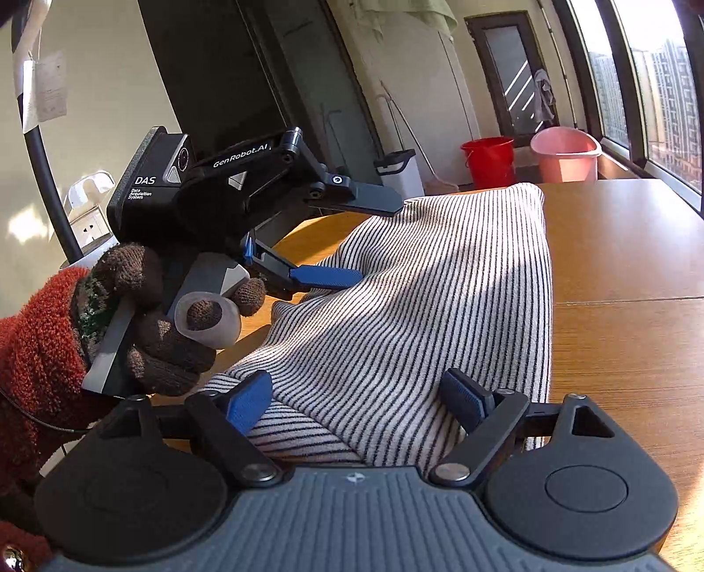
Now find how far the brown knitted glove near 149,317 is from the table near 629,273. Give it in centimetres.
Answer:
around 32.0 centimetres
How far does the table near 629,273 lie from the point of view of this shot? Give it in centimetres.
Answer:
around 18.4 centimetres
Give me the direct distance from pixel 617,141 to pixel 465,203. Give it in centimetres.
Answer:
around 191.8 centimetres
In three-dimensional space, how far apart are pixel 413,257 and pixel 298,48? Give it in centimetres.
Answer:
around 219.3 centimetres
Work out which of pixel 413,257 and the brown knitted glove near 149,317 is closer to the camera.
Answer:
the brown knitted glove near 149,317
